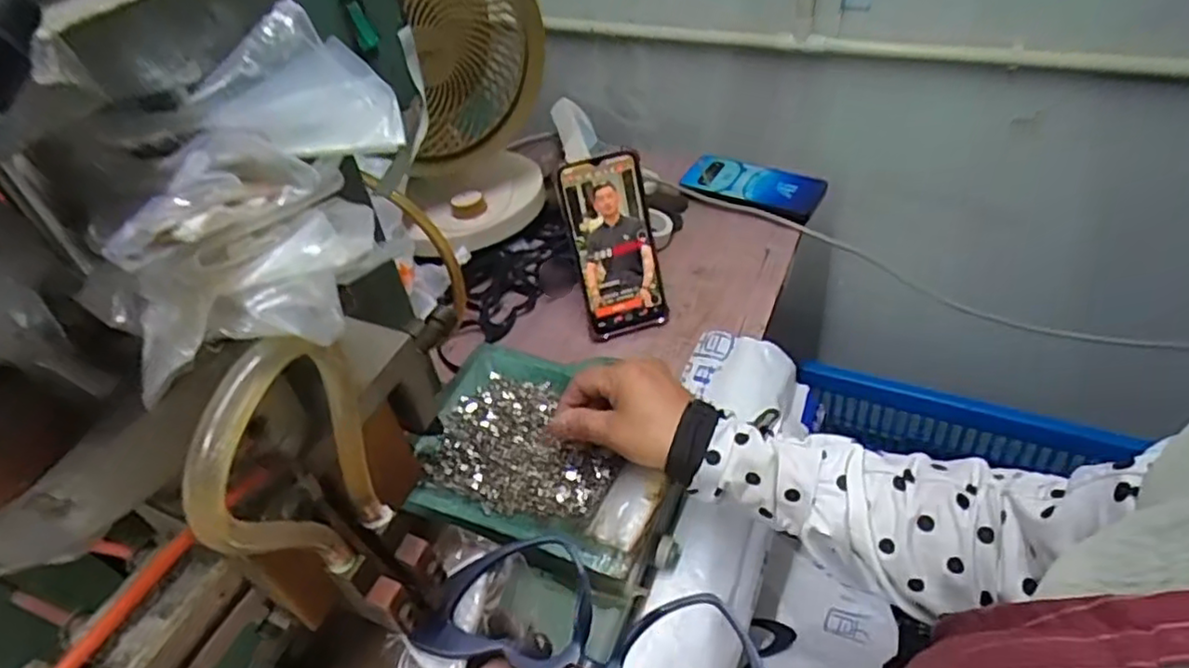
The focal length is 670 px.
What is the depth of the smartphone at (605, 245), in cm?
62.4
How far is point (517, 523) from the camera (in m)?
0.472
